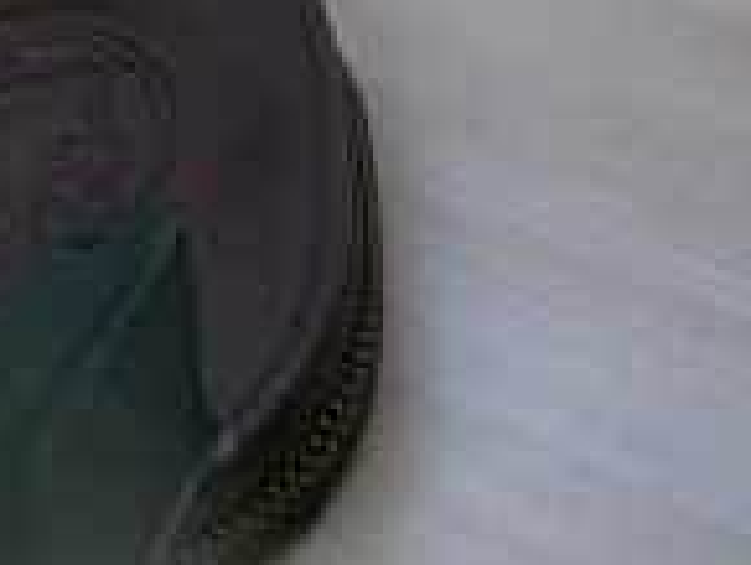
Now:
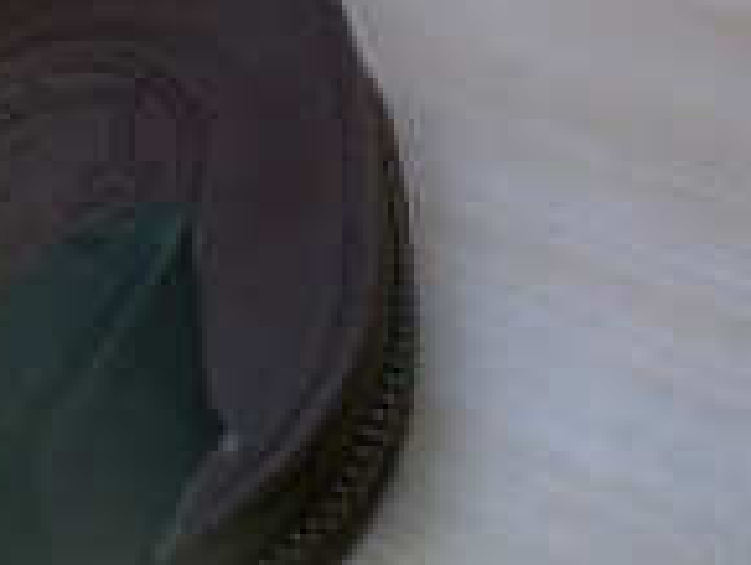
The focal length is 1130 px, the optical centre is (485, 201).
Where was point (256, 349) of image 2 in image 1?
[224, 319]
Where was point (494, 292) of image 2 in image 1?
[461, 274]
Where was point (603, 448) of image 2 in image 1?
[565, 427]
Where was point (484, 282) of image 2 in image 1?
[451, 264]
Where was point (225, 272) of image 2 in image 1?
[195, 243]
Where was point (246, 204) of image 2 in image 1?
[217, 178]
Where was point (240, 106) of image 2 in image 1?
[214, 81]
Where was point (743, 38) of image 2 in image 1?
[712, 33]
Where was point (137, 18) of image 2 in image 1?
out of view
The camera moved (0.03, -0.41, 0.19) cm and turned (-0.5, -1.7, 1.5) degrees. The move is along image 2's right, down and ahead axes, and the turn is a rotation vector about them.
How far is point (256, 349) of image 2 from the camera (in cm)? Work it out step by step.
Same point in image 1: (224, 319)
Lens distortion: small
With the camera's turn undone = (224, 319) rotated by (0.5, 1.7, -1.5) degrees = (262, 315)
Parallax in y = 315 - 349 = -34 px
Pixels from centre = 315 - 201 = 114 px
Depth = (focal length * move down - pixels from centre * move ahead) / parallax = (1130 * (-0.41) - 114 * 0.19) / (-34) = (-463.3 - 21.66) / (-34) = -484.96 / (-34) = 14.3 cm
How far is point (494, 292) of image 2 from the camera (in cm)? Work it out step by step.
Same point in image 1: (461, 274)
Lens distortion: small
With the camera's turn undone = (461, 274) rotated by (0.5, 1.7, -1.5) degrees = (496, 264)
Parallax in y = 264 - 292 = -28 px
Pixels from centre = 264 - 201 = 63 px
Depth = (focal length * move down - pixels from centre * move ahead) / parallax = (1130 * (-0.41) - 63 * 0.19) / (-28) = (-463.3 - 11.97) / (-28) = -475.27 / (-28) = 17.0 cm
